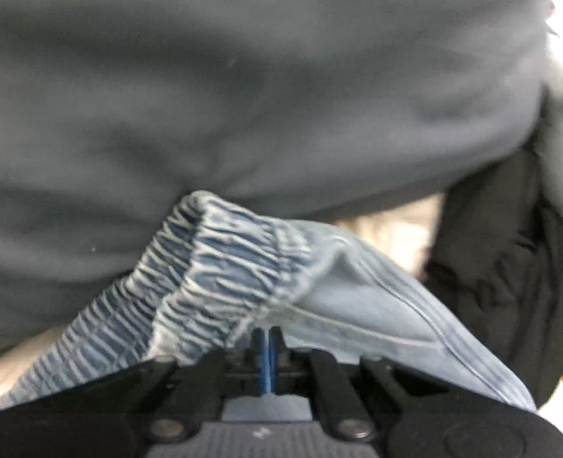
Query: Need the closer of pixel (359, 32) and pixel (480, 243) to the camera.
Result: pixel (359, 32)
Query: What depth would a depth sensor at the camera report for pixel (442, 279)?
Result: 7.0 inches
Query: Please compare pixel (382, 16) and pixel (364, 310) and say which is nearer to the camera.
Result: pixel (382, 16)
Query: What distance is pixel (332, 82) from the camera at?
Result: 3.7 inches
Query: Range to pixel (187, 432)?
Result: 2.1 inches
